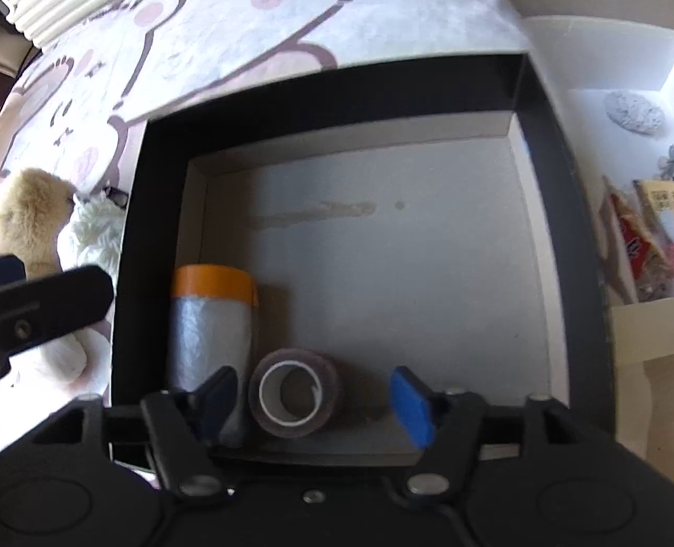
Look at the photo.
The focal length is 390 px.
**The spot at pixel (236, 67) and the spot at pixel (431, 345): which is further from the camera?
A: the spot at pixel (236, 67)
B: the spot at pixel (431, 345)**
A

**what depth is the spot at pixel (116, 55) at
A: 133 mm
B: 343 mm
C: 214 mm**
B

**Which is closer: the spot at pixel (425, 68), the spot at pixel (352, 392)?
A: the spot at pixel (352, 392)
B: the spot at pixel (425, 68)**
B

**Distance between the spot at pixel (478, 93) and the spot at pixel (619, 89) please
A: 540 mm
B: 376 mm**
B

**From this vantage point, how far off is the spot at pixel (478, 93)?
A: 176 mm
B: 116 mm**
A

**What's the depth of the spot at pixel (619, 89) in this frame?
A: 361 mm
B: 553 mm**
A

